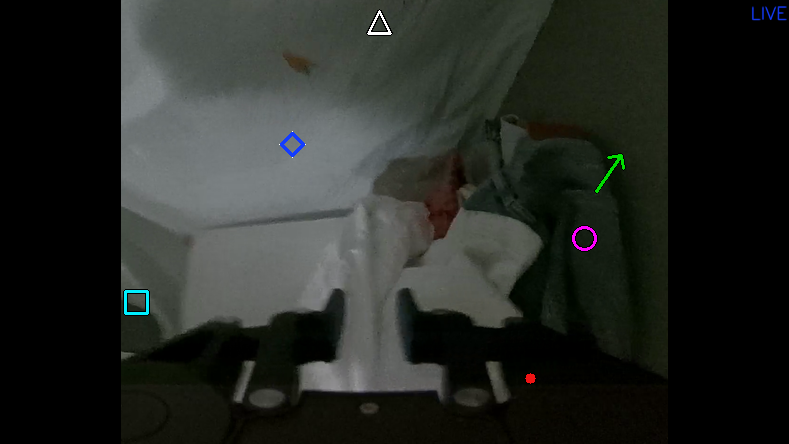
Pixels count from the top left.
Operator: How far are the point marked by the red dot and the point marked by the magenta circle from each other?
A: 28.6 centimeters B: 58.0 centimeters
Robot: A
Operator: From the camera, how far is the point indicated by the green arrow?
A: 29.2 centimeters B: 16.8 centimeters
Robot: A
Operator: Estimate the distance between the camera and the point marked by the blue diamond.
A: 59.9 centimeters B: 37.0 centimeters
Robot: A
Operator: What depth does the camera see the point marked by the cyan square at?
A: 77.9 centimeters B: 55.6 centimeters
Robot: B
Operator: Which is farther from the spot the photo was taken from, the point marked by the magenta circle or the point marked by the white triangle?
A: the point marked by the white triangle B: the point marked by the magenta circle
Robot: A
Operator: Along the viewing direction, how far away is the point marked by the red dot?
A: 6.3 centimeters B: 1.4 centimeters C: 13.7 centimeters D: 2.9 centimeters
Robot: A
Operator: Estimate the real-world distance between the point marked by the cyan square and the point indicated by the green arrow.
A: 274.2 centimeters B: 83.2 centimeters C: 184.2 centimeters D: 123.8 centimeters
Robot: B
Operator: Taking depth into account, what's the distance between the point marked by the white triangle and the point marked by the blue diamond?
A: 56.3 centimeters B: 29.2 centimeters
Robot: B
